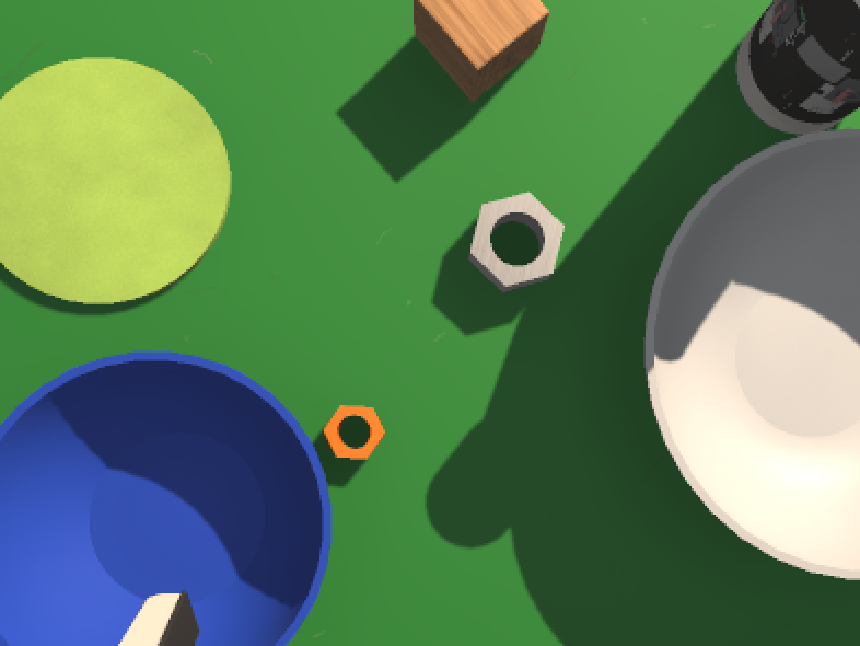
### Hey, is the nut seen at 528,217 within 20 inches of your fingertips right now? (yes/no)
Yes.

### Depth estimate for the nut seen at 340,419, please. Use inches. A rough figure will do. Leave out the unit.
14

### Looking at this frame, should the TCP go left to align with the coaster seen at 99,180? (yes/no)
Yes.

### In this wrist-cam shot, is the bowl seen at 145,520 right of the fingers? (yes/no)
No.

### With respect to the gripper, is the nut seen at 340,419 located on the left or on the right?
left

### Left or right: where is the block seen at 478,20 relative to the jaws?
left

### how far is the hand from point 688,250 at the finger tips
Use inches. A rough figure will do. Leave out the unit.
10

